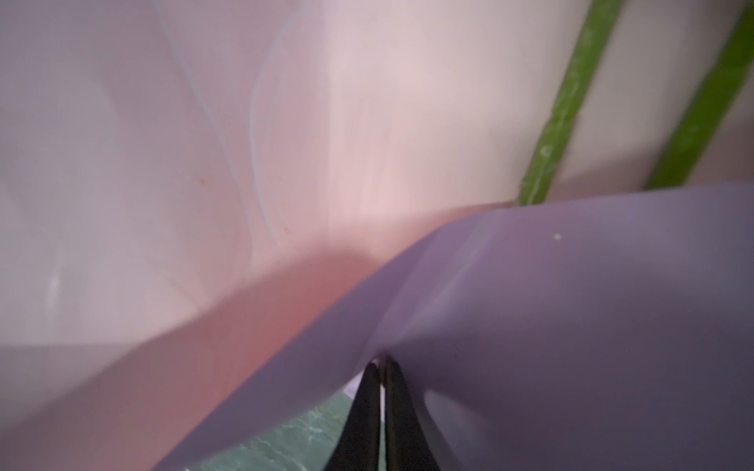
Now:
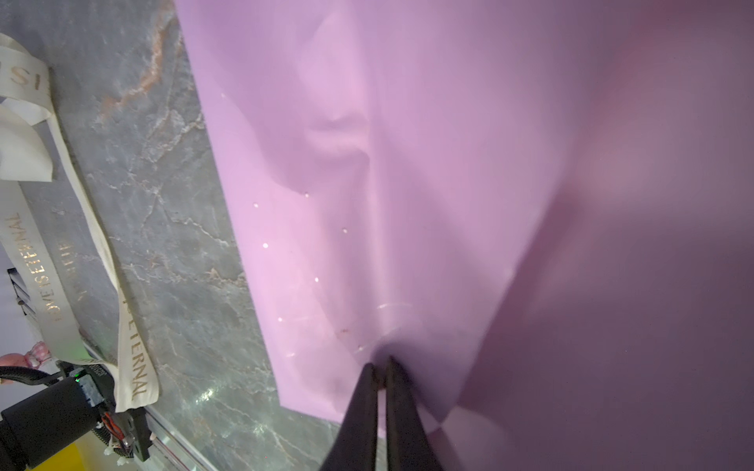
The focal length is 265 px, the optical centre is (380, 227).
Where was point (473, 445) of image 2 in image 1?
out of view
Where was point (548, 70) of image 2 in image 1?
out of view
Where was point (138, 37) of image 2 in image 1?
out of view
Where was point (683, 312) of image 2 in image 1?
out of view
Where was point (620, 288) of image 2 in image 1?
out of view
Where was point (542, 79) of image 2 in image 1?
out of view
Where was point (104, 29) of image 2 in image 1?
out of view
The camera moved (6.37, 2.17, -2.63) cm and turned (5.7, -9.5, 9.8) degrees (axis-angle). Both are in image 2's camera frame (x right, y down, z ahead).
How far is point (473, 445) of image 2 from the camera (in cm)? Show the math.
Same point in image 1: out of view, so can't triangulate
Depth ≈ 8.8 cm
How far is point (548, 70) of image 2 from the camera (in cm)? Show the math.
Same point in image 1: out of view, so can't triangulate
Depth ≈ 5.4 cm
